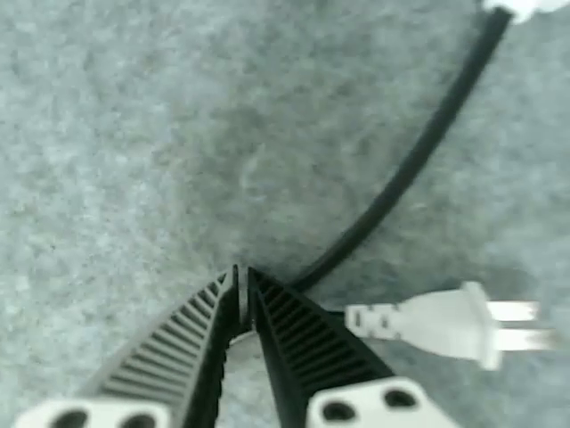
dist the white two-prong plug at pixel [436, 323] to the surface at [516, 242] in m? Roughly is fine. Digits only.
0.04
Check if the surface at [126, 325] is closer to camera than the surface at [429, 312]. Answer yes or no.
no
Is the surface at [270, 333] more in the foreground than the white two-prong plug at pixel [436, 323]? Answer yes or no.
yes
Straight-line distance, the surface at [401, 192] to the surface at [217, 358] in m? Roughly is fine. Digits only.
0.07
How far away does the surface at [345, 111] sit from the point where this was shot in m? Roughly is fine. Digits only.
0.13
Out of the surface at [401, 192] and the surface at [217, 358], which is closer in?
surface at [217, 358]
Find the distance between the surface at [516, 242] and the camera. Answer in m. Roughly is fine. Digits only.
0.13
